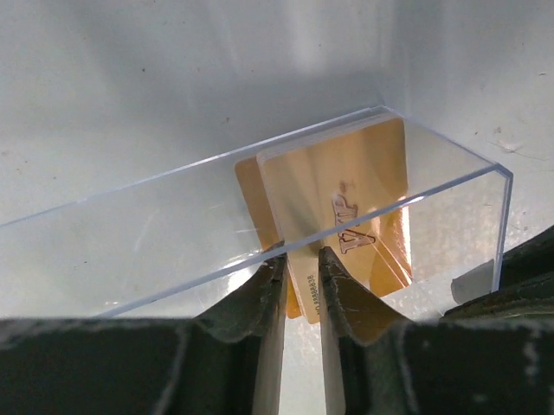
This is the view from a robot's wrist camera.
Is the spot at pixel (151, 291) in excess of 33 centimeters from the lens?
No
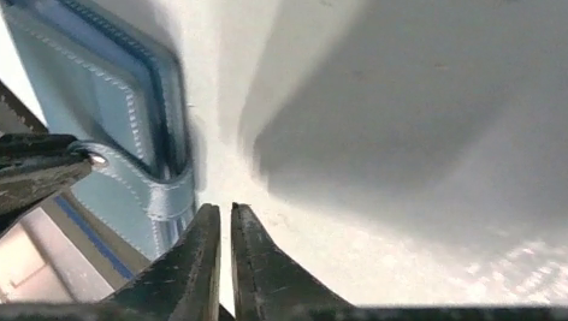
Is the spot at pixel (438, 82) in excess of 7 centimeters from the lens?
Yes
